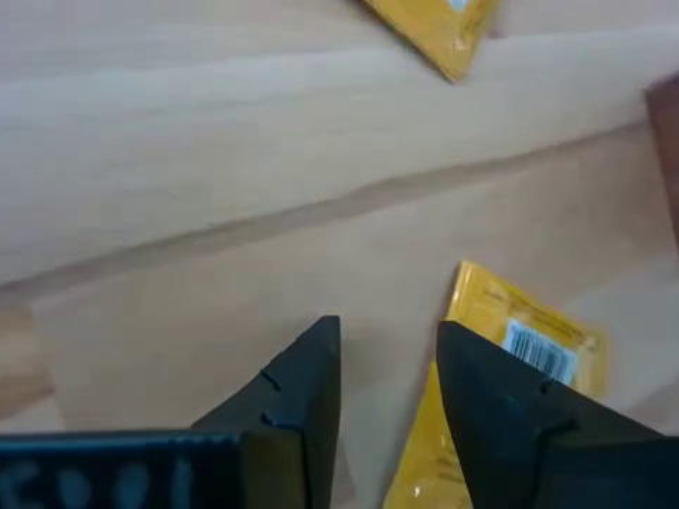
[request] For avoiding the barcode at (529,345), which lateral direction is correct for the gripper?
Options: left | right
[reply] left
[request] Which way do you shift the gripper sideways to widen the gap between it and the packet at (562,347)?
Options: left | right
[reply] left
